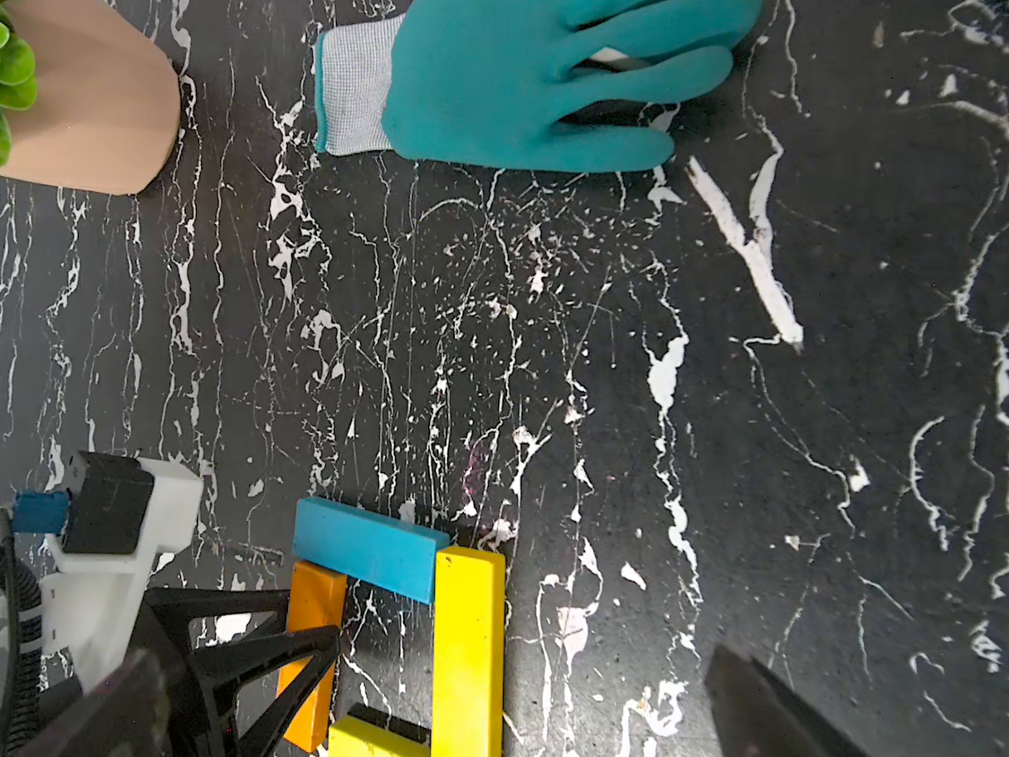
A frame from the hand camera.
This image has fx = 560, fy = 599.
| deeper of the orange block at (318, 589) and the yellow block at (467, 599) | The orange block. |
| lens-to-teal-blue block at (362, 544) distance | 11.3 inches. |
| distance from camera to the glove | 10.4 inches. |
